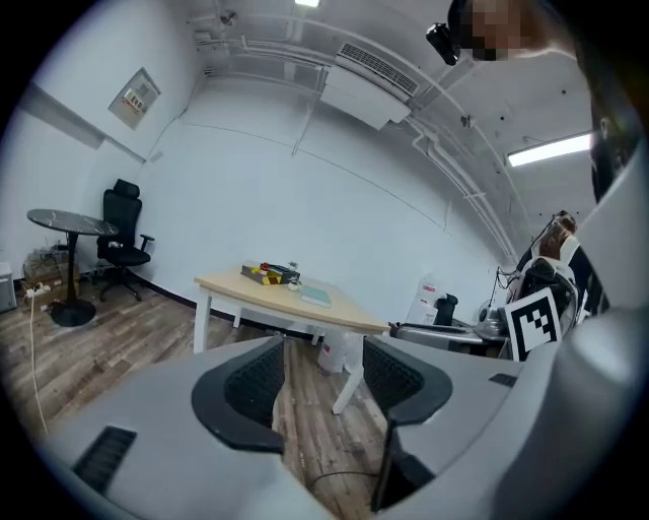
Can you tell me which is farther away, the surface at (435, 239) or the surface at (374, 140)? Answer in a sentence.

My answer is the surface at (435, 239).

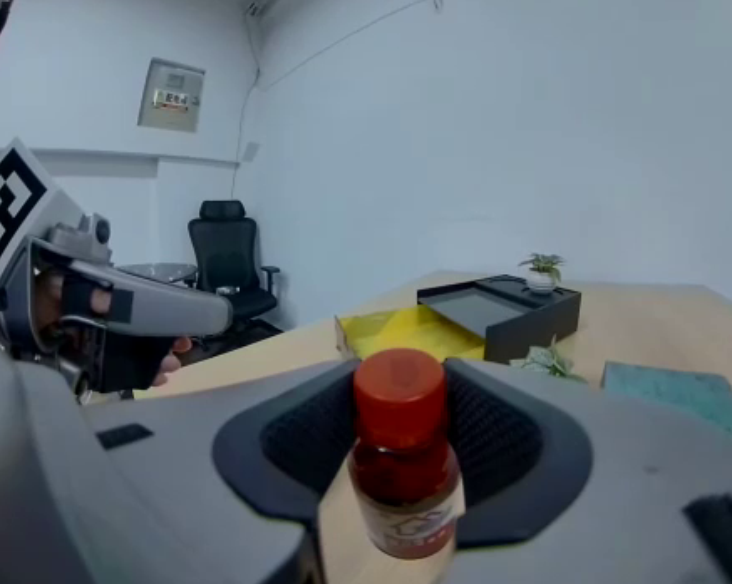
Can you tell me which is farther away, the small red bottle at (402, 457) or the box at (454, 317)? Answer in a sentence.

My answer is the box.

